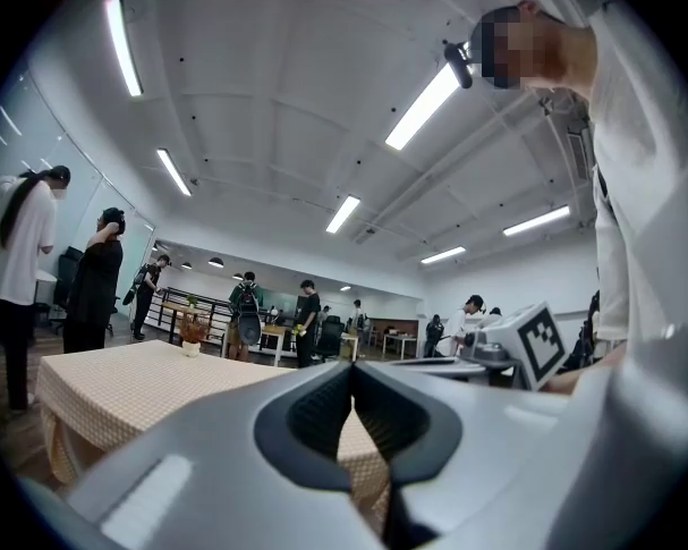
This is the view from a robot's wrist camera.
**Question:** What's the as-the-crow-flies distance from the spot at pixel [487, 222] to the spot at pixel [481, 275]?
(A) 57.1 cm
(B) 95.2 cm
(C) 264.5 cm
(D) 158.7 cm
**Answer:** D

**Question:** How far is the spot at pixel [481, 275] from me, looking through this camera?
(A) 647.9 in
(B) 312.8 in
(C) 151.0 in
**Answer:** C

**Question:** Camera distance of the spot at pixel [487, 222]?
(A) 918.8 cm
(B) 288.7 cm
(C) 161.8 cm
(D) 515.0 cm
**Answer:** B

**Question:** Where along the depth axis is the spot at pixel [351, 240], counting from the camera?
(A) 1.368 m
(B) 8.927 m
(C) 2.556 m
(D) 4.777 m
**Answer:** D

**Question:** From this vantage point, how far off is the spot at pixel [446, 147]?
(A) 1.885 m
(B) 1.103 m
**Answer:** A

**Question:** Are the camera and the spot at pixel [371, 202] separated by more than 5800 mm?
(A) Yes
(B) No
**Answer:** B

